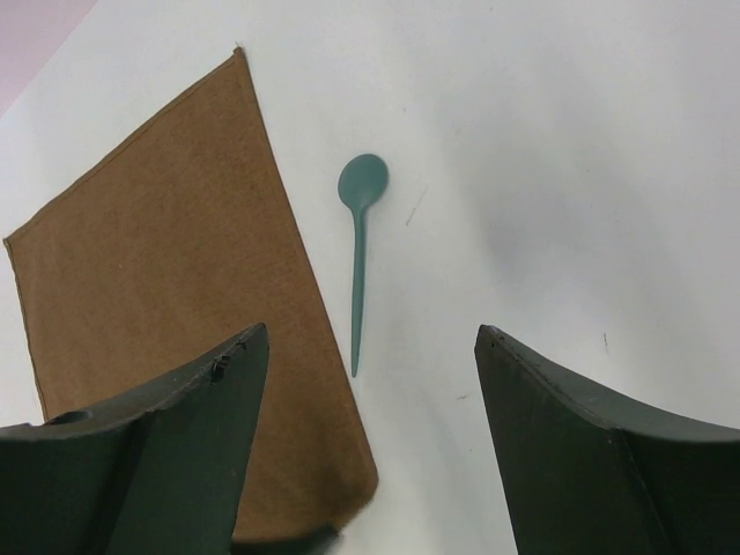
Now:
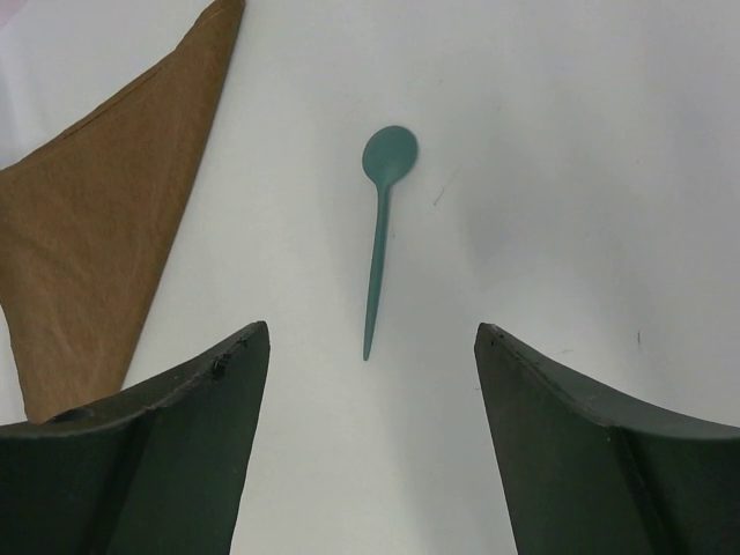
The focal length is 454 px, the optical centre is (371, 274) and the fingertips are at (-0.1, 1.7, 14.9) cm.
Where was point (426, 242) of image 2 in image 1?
[401, 260]
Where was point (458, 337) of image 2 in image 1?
[441, 349]
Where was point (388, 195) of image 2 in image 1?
[363, 218]
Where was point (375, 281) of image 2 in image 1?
[357, 301]
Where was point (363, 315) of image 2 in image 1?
[348, 333]
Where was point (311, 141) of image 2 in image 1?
[292, 173]
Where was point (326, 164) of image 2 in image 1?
[306, 193]
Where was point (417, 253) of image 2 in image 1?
[394, 272]
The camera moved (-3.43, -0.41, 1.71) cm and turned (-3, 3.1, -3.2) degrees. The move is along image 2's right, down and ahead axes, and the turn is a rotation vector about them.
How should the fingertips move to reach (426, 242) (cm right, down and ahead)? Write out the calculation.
In image 1: (401, 260)
Lens distortion: small
Without the rotation = (401, 260) rotated by (3, -3.1, 3.2) degrees = (378, 237)
Shift in x = 378 - 426 = -48 px
Pixels from centre = 378 - 371 = 7 px
Depth = (focal length * move right - pixels from centre * move ahead) / shift = (454 * (-3.43) - 7 * 1.71) / (-48) = (-1557.22 - 11.97) / (-48) = -1569.19 / (-48) = 32.7 cm
Right of the camera = (x - centre x) * depth / focal length = (426 - 371) * 32.7 / 454 = 4.0 cm
Down from the camera = (y - centre y) * depth / focal length = (242 - 274) * 32.7 / 454 = -2.3 cm
Offset = (right, down, depth) - fingertips = (4.0, -2.3, 32.7) - (-0.1, 1.7, 14.9) = (4.1, -4.0, 17.8) cm
Would the fingertips close on that exact spot? no
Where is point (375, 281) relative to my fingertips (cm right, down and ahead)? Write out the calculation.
In image 1: (357, 301)
Lens distortion: small
Without the rotation = (357, 301) rotated by (3, -3.1, 3.2) degrees = (332, 276)
Shift in x = 332 - 375 = -43 px
Pixels from centre = 332 - 371 = -39 px
Depth = (focal length * move right - pixels from centre * move ahead) / shift = (454 * (-3.43) - (-39) * 1.71) / (-43) = (-1557.22 - (-66.69)) / (-43) = -1490.53 / (-43) = 34.7 cm
Right of the camera = (x - centre x) * depth / focal length = (375 - 371) * 34.7 / 454 = 0.3 cm
Down from the camera = (y - centre y) * depth / focal length = (281 - 274) * 34.7 / 454 = 0.5 cm
Offset = (right, down, depth) - fingertips = (0.3, 0.5, 34.7) - (-0.1, 1.7, 14.9) = (0.4, -1.2, 19.8) cm
Would the fingertips close on that exact spot? no
